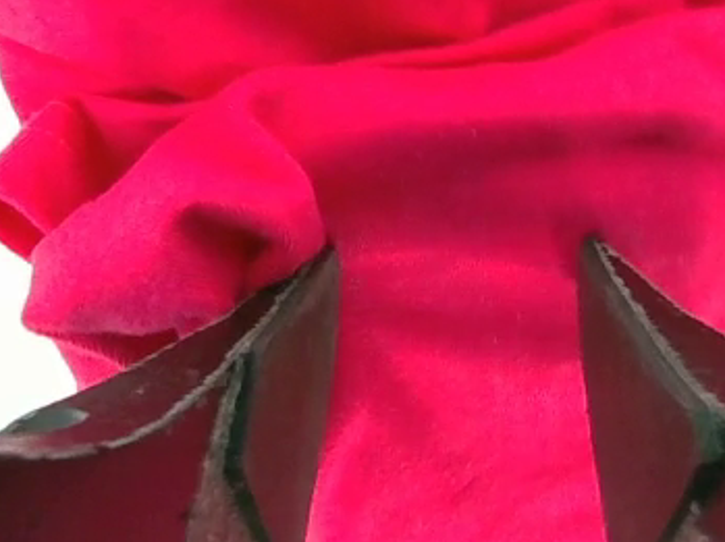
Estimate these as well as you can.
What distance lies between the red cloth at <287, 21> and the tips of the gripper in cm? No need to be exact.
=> 5 cm.
